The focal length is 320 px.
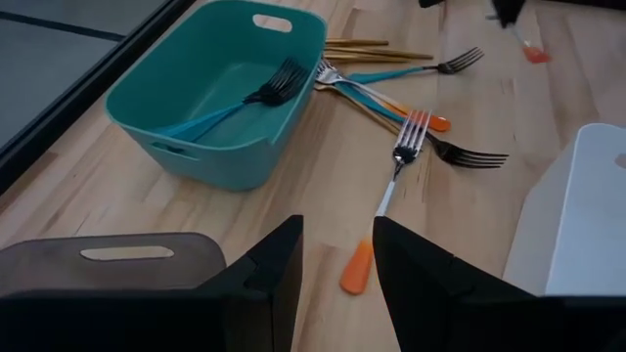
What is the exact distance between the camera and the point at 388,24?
47.3cm

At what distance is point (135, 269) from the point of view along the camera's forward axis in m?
0.220

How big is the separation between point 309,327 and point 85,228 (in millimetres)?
215

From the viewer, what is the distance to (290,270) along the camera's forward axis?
76mm

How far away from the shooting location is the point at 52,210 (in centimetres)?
28.7

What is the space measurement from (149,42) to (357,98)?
29.5cm

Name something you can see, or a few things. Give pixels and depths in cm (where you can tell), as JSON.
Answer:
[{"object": "teal-handled fork", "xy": [203, 123], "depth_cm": 32.2}, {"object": "grey bin", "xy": [118, 259]}, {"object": "teal bin", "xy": [158, 128]}]

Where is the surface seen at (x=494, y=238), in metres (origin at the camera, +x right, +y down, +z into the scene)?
(0.159, 0.053, 0.278)

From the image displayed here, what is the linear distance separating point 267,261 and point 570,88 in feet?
1.580

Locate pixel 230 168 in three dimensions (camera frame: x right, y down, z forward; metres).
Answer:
(-0.068, -0.008, 0.257)

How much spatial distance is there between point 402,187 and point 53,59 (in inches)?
90.73

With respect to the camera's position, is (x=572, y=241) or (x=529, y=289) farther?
(x=572, y=241)

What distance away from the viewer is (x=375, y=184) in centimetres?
30.9

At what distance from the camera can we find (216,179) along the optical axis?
28.2cm

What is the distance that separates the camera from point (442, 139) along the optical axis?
344 mm

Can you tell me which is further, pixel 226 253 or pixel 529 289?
pixel 226 253

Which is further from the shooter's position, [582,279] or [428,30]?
[428,30]

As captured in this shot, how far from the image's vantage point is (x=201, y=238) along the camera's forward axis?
18.7 centimetres
